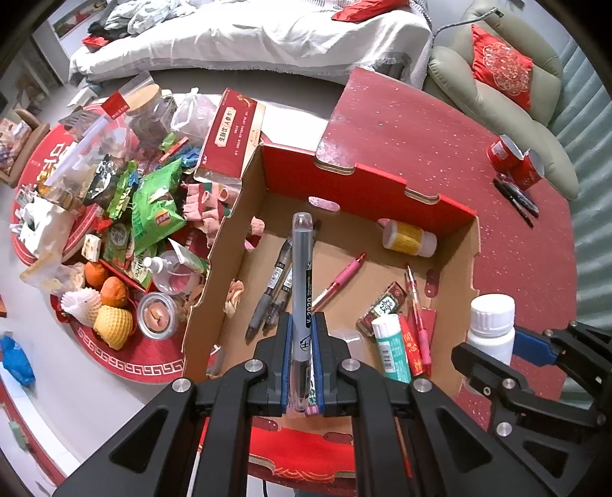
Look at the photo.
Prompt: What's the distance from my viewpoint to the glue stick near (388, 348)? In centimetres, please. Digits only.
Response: 22

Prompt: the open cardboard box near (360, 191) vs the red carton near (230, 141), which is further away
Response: red carton

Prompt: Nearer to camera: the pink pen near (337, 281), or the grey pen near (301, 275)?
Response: grey pen

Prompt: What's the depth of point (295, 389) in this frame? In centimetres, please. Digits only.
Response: 13

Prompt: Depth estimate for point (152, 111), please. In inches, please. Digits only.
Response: 16

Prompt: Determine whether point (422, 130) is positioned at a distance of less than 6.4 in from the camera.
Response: no

